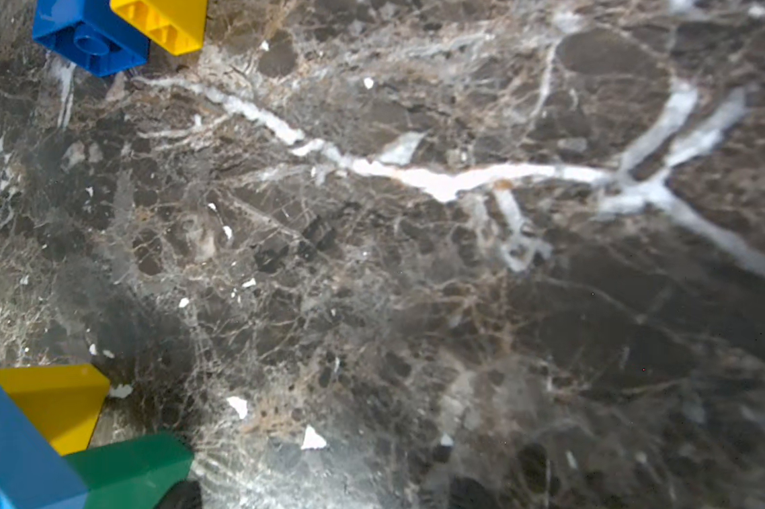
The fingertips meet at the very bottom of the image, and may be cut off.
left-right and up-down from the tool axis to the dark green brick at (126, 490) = left by 56 millimeters, then down by 30 millimeters
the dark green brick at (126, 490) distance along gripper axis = 24 millimeters
